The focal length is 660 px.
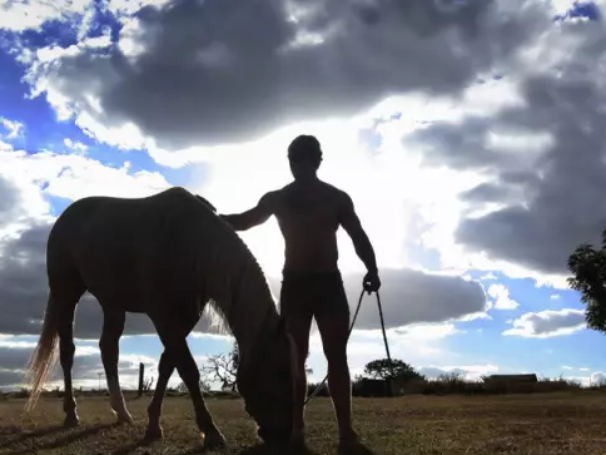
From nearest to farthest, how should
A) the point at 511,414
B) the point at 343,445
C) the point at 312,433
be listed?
the point at 343,445 < the point at 312,433 < the point at 511,414

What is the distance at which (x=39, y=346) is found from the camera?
342 inches

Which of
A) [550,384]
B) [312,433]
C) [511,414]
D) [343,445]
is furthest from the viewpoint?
[550,384]

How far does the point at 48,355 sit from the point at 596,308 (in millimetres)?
41802

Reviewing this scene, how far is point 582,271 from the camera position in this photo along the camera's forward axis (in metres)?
44.7

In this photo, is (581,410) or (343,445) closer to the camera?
(343,445)

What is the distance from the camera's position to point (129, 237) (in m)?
6.84

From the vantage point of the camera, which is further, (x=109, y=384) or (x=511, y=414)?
(x=511, y=414)

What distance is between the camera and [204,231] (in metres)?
6.08

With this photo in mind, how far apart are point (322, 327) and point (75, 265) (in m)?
3.99

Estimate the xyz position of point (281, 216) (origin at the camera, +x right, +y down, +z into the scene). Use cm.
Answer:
(-21, -10, 601)

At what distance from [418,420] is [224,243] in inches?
192

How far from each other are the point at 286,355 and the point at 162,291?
1.53 meters

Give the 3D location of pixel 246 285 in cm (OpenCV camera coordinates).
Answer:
(-50, 50, 564)

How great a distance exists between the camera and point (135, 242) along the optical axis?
670 cm

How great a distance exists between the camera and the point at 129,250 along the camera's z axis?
6.87m

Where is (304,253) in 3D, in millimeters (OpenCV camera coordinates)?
(3, 237, 5862)

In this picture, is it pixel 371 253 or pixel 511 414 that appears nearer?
pixel 371 253

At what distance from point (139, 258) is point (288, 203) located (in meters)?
1.70

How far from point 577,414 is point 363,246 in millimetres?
6518

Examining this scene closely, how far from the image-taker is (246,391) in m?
5.31

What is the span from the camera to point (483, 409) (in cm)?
1272

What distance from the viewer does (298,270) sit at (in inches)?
230
